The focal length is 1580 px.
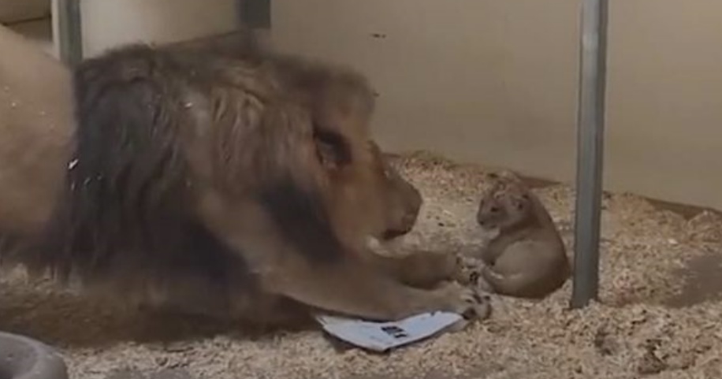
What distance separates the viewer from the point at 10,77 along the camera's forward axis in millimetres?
2725

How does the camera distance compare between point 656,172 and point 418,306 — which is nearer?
point 418,306

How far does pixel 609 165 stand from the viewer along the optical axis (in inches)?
151

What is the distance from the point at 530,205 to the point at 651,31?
32.7 inches

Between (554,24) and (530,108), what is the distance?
0.23 meters

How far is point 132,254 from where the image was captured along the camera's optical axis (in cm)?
278

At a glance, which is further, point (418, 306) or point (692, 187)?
point (692, 187)

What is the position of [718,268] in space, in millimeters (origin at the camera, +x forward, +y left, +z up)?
(3238, -730, -161)

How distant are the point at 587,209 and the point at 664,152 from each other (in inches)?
37.7

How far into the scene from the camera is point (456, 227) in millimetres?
3503

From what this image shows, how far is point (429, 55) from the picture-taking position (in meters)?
4.11

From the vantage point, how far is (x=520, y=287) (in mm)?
2961

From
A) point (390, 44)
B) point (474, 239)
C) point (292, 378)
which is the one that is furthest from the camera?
point (390, 44)

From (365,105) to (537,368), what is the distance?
612 mm

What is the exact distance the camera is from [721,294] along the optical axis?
3073 millimetres

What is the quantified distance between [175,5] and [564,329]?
1.73 m

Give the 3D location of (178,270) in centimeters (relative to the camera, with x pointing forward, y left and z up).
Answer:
(279, 32, -14)

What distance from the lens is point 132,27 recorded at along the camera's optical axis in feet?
13.1

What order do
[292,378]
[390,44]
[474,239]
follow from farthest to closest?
[390,44] → [474,239] → [292,378]

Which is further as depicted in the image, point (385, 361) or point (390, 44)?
point (390, 44)

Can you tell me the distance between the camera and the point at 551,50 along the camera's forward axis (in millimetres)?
3874

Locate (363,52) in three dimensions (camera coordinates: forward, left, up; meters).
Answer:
(4.24, -0.01, 0.37)

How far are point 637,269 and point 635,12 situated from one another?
2.51ft
